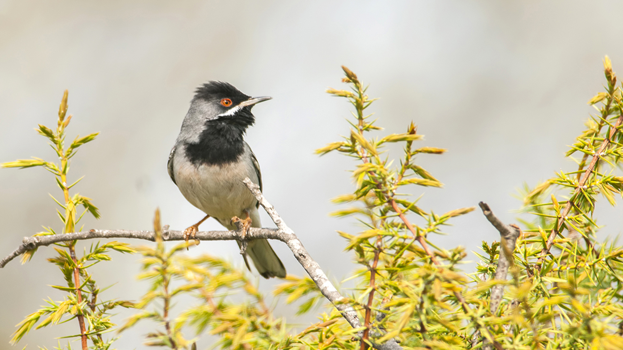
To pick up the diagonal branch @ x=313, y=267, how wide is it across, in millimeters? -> Something like 9 millimeters.
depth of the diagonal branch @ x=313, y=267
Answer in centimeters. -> Around 36.9 centimeters.
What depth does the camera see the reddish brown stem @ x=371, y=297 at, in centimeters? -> Roughly 29.9 centimeters.
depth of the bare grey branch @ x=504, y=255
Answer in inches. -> Its depth is about 11.6 inches.
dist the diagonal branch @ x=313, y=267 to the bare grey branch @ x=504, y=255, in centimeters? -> Looks like 12.7 centimeters.
